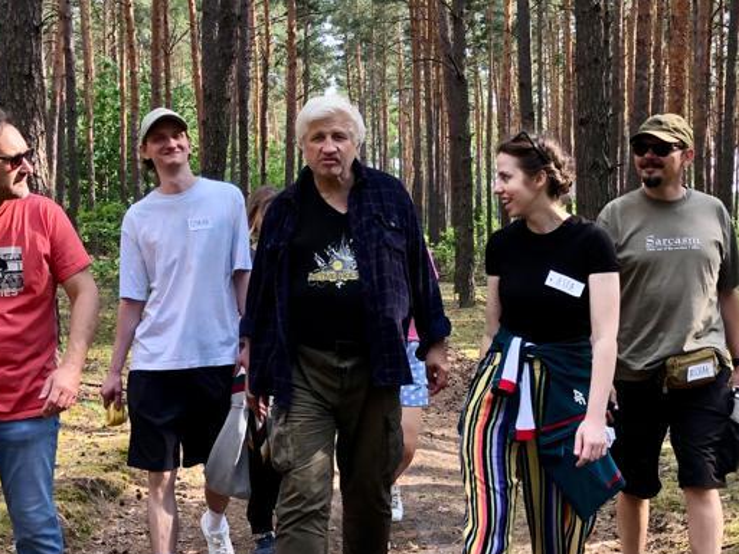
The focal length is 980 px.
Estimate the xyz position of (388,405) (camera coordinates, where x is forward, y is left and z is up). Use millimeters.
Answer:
(3992, -78, -520)

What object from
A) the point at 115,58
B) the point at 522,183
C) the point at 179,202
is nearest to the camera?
the point at 522,183

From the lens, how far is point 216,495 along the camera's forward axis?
485 centimetres

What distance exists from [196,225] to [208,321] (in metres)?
0.44

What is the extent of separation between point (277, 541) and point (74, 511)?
2.56m

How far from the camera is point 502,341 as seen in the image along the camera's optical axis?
12.4 ft

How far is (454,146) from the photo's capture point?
17891 mm

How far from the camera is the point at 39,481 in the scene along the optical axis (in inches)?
150

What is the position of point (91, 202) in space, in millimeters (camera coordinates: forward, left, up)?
(30277, 8547, 2319)

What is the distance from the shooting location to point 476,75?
1530 inches

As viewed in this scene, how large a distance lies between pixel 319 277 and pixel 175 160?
1.03 metres

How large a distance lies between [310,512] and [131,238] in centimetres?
153

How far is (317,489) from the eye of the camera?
3.83 m

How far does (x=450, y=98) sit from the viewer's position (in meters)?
17.5

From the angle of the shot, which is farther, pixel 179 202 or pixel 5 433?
pixel 179 202

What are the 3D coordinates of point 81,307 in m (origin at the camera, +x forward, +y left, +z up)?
(3.82, 1.11, -0.12)

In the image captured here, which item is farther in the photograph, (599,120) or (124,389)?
(599,120)

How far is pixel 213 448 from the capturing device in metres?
4.61

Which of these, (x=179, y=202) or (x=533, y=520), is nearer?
(x=533, y=520)

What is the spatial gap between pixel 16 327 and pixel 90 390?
6.50m

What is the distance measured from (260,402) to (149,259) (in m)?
0.94

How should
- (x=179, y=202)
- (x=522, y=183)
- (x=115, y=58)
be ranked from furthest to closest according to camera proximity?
1. (x=115, y=58)
2. (x=179, y=202)
3. (x=522, y=183)

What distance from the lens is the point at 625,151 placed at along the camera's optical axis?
2751 cm
